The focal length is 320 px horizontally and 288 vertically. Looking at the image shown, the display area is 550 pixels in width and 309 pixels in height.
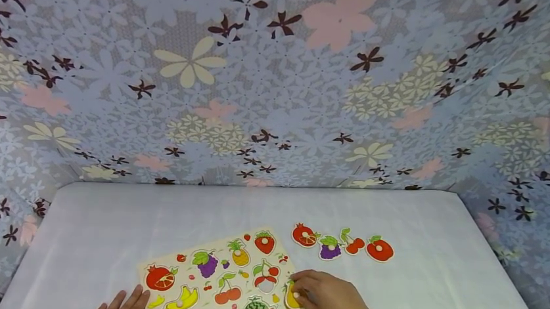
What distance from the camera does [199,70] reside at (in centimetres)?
43.6

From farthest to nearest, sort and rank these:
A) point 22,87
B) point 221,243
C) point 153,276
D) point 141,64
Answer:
1. point 221,243
2. point 153,276
3. point 22,87
4. point 141,64

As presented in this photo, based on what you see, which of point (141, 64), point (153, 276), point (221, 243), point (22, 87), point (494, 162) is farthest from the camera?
point (494, 162)

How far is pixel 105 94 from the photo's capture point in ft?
1.549

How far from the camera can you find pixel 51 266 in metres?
0.580

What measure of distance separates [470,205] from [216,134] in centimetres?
68.1

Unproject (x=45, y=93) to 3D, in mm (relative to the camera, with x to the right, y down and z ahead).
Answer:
(-359, -108, 474)

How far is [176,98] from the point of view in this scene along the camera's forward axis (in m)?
0.482

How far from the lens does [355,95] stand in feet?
1.689

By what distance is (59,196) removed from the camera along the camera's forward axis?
2.328 feet

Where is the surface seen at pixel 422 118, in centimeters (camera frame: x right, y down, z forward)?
(26.6, -7.2, 60.7)

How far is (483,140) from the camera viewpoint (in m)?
0.710

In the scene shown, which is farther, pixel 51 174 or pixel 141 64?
pixel 51 174

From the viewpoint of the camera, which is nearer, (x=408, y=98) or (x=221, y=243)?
(x=408, y=98)

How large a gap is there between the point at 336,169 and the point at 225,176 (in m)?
0.255

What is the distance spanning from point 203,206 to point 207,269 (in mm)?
177

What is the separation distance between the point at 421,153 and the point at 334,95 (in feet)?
1.021

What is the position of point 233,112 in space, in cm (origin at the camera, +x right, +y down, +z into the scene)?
(-6.8, -7.6, 51.7)

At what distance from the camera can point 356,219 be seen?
0.763m

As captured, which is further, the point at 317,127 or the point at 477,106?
the point at 477,106

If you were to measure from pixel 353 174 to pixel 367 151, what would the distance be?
0.311ft

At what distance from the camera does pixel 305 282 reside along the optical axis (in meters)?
0.554

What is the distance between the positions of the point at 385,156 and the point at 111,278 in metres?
0.618
